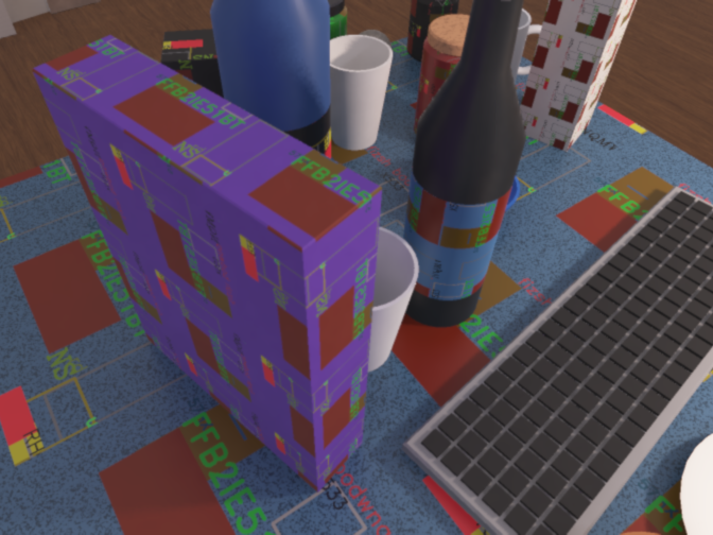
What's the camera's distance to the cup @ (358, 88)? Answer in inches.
24.5
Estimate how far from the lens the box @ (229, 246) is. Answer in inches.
10.8
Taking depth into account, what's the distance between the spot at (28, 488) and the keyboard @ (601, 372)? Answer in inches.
17.8
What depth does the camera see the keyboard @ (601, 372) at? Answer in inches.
19.1
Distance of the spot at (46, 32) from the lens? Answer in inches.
93.6
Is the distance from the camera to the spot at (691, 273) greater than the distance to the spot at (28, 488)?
yes
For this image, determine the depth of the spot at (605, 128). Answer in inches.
28.9
